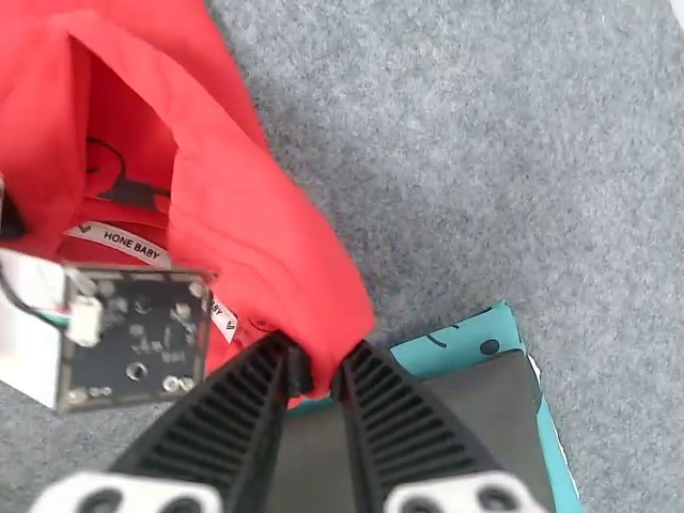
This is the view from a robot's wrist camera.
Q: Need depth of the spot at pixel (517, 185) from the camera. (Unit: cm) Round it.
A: Approximately 30 centimeters
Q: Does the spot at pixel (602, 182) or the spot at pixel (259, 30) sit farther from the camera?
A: The spot at pixel (602, 182)
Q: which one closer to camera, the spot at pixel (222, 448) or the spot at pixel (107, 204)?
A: The spot at pixel (222, 448)
